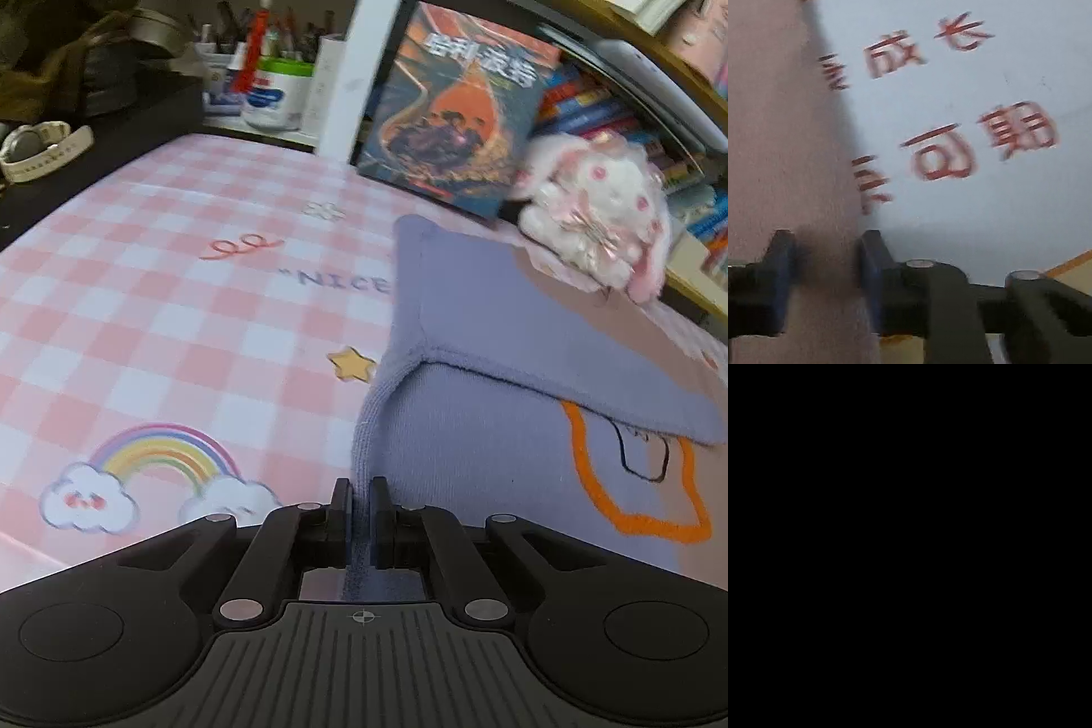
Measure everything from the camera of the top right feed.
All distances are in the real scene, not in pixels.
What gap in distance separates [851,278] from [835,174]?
45mm

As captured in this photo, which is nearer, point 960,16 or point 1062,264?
point 1062,264

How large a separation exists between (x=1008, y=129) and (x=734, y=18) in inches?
5.98

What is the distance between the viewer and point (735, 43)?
22.5cm

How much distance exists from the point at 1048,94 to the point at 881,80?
0.250 ft

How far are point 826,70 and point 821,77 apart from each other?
12 millimetres

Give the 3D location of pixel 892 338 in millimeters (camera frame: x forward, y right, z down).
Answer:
(141, -4, 47)

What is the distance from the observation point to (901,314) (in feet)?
0.311

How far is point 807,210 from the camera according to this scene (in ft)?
0.526

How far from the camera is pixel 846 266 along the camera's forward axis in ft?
0.488

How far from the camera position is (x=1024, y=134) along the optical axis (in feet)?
0.645

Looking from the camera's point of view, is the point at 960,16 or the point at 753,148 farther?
the point at 960,16

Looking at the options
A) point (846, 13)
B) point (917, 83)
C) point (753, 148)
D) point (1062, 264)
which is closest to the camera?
point (1062, 264)

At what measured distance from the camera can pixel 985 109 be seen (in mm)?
204

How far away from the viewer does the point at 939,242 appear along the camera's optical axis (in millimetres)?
174

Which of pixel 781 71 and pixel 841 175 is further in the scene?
pixel 781 71

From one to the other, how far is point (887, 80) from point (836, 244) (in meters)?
0.092

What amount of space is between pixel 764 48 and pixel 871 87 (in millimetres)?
57

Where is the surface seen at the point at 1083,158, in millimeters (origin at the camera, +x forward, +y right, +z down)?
(189, 71, -8)

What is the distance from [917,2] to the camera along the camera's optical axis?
244mm

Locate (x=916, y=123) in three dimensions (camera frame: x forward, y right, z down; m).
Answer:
(0.202, 0.003, -0.024)

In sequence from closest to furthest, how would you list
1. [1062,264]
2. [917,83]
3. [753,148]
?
[1062,264], [753,148], [917,83]

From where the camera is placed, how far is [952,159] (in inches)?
7.56
